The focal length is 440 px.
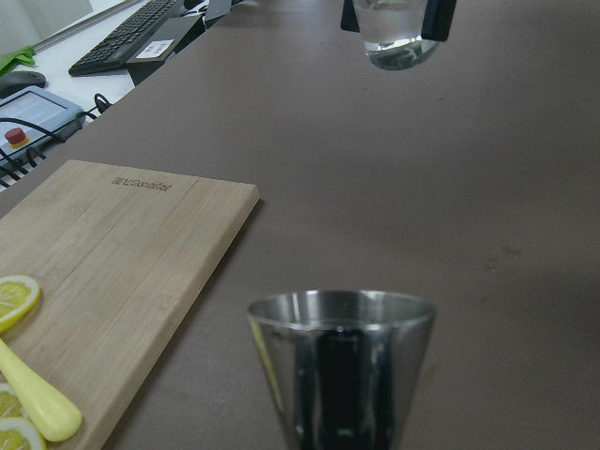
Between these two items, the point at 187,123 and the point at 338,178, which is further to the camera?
the point at 187,123

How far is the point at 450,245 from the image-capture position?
0.351 meters

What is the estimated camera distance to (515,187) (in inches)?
15.25

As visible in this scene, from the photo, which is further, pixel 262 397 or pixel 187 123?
pixel 187 123

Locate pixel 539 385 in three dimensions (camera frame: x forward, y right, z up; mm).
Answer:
(263, 144, -96)

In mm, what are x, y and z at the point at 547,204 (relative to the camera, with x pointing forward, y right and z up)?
(368, 209, 19)

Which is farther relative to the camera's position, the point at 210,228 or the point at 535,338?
the point at 210,228

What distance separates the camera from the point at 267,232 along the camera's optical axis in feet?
1.278

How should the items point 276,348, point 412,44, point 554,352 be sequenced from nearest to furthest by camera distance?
point 276,348
point 412,44
point 554,352

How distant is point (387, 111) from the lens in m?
0.509

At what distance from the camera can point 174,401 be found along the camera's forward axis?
287 mm

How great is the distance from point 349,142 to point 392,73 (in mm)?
163

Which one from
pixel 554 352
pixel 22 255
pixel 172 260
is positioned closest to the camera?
pixel 554 352

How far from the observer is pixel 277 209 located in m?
0.410

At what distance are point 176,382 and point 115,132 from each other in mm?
379

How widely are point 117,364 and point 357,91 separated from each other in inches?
16.45

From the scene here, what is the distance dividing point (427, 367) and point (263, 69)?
49.6 cm

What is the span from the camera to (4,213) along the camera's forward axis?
0.457 m

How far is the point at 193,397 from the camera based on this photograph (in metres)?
0.288

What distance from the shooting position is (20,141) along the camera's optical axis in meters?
0.721

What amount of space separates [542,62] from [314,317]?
55.7cm

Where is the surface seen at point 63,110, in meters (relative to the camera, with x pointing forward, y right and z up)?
(0.799, -0.436, 0.216)

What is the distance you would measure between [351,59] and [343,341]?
23.47 inches
